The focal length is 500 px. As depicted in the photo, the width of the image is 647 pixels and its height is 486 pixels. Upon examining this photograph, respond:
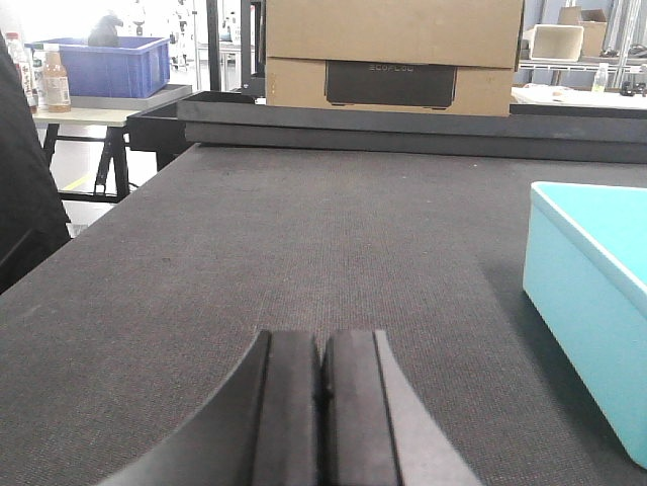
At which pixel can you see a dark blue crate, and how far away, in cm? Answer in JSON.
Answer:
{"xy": [105, 64], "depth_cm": 148.7}

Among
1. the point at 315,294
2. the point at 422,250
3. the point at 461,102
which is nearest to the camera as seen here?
the point at 315,294

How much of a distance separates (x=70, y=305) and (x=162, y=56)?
1.50m

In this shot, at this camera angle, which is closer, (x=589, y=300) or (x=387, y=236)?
(x=589, y=300)

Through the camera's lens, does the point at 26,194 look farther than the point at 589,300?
Yes

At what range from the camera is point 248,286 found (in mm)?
461

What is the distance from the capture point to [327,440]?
76 mm

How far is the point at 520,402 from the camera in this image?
1.077 ft

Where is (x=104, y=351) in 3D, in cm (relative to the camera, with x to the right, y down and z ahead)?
(-15.0, 9.4, 36.4)

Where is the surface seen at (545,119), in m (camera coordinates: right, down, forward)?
(0.425, -0.184, 0.921)

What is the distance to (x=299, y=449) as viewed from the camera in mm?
73

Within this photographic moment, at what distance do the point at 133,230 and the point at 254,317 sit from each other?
0.24 m

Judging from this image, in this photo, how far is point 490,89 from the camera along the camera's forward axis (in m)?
0.94

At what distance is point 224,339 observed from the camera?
0.38 metres

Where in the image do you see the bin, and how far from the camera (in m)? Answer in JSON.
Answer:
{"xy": [591, 305], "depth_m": 0.334}

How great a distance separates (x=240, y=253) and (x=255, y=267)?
38 mm

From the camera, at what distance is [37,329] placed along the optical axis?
15.39 inches

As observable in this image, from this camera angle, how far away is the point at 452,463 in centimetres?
7.1

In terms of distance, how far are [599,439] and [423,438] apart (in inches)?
11.42
